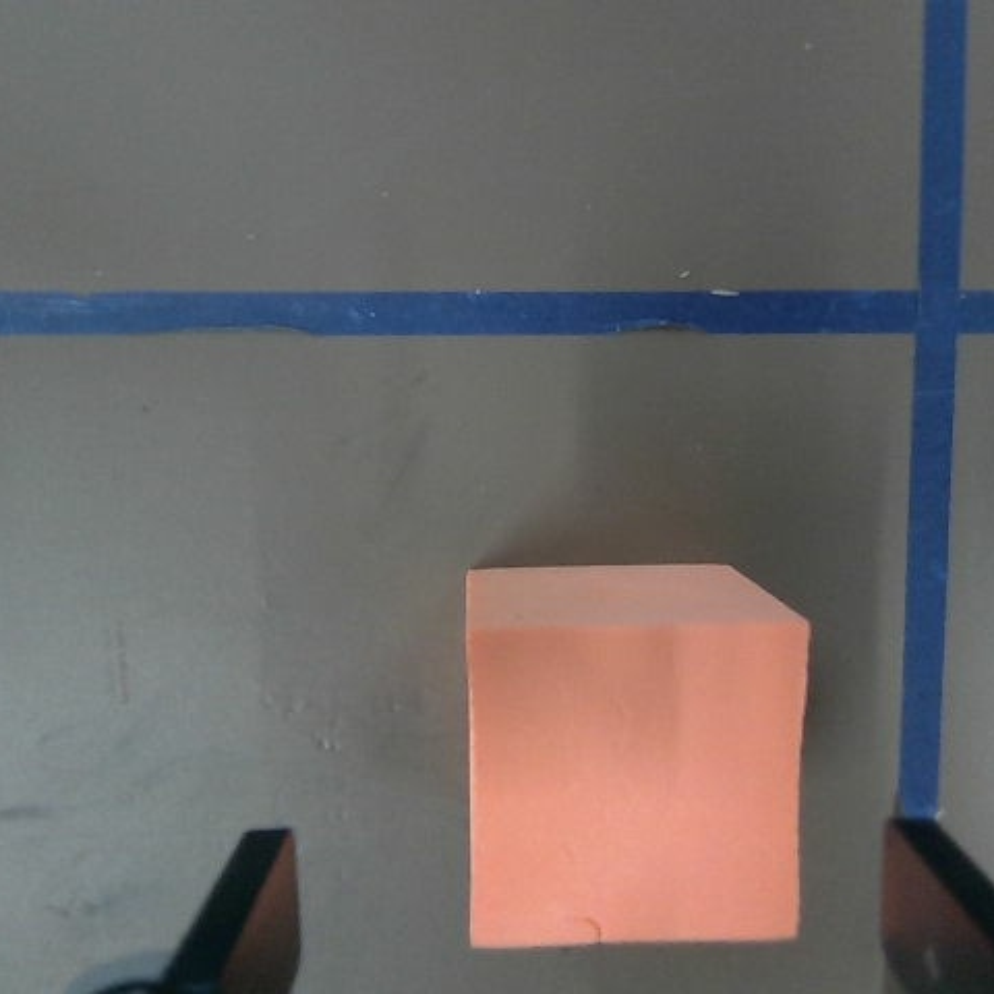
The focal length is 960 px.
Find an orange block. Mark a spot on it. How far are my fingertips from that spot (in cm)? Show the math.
Where the fingertips would meet: pixel (582, 846), depth ≈ 16.0 cm
Orange block: pixel (638, 692), depth ≈ 17.0 cm
Forward = object depth − fingertip depth = 17.0 − 16.0 = 1.0 cm
Right of the fingertips ≈ 1.1 cm
Down from the fingertips ≈ -2.4 cm
Distance = √(forward² + right² + down²) = √(1.0² + 1.1² + (-2.4)²) = 2.8 cm
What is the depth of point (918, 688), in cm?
22.9
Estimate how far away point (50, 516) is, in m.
0.221
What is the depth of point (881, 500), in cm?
22.4
